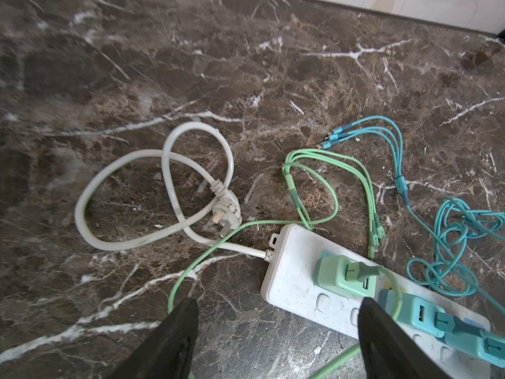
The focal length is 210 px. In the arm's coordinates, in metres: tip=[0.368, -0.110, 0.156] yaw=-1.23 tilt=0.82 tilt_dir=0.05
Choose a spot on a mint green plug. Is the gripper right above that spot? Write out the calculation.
Mint green plug: pixel (341, 275)
Where the gripper would land: (238, 280)
Gap right in the picture ≈ 0.080 m
Gap up in the picture ≈ 0.008 m
Picture right, in the arm's axes = (cos(yaw), sin(yaw)) = (cos(-1.23), sin(-1.23)) = (0.334, -0.942)
Picture up, in the arm's axes = (-sin(yaw), cos(yaw)) = (0.942, 0.334)
Move = gap right × picture right + gap up × picture up = 0.080 × (0.334, -0.942) + 0.008 × (0.942, 0.334) = (0.034, -0.073) m
Target = tip + move = (0.368, -0.110) + (0.034, -0.073) = (0.402, -0.183) m
Length of the move = √(0.034² + (-0.073)²) = 0.081 m
Lined up (within 0.02 m)? 0.081 ≥ 0.02, so no
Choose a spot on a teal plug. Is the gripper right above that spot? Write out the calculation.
Teal plug: pixel (419, 314)
Where the gripper would land: (238, 280)
Gap right in the picture ≈ 0.166 m
Gap up in the picture ≈ -0.028 m
Picture right, in the arm's axes = (cos(yaw), sin(yaw)) = (cos(-1.23), sin(-1.23)) = (0.334, -0.942)
Picture up, in the arm's axes = (-sin(yaw), cos(yaw)) = (0.942, 0.334)
Move = gap right × picture right + gap up × picture up = 0.166 × (0.334, -0.942) + (-0.028) × (0.942, 0.334) = (0.029, -0.166) m
Target = tip + move = (0.368, -0.110) + (0.029, -0.166) = (0.397, -0.276) m
Length of the move = √(0.029² + (-0.166)²) = 0.169 m
Lined up (within 0.02 m)? 0.169 ≥ 0.02, so no
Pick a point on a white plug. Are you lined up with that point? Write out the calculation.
White plug: pixel (222, 210)
Where the gripper would land: (238, 280)
Gap right in the picture ≈ -0.022 m
Gap up in the picture ≈ 0.065 m
Picture right, in the arm's axes = (cos(yaw), sin(yaw)) = (cos(-1.23), sin(-1.23)) = (0.334, -0.942)
Picture up, in the arm's axes = (-sin(yaw), cos(yaw)) = (0.942, 0.334)
Move = gap right × picture right + gap up × picture up = -0.022 × (0.334, -0.942) + 0.065 × (0.942, 0.334) = (0.054, 0.042) m
Target = tip + move = (0.368, -0.110) + (0.054, 0.042) = (0.422, -0.068) m
Length of the move = √(0.054² + 0.042²) = 0.068 m
Lined up (within 0.02 m)? 0.068 ≥ 0.02, so no
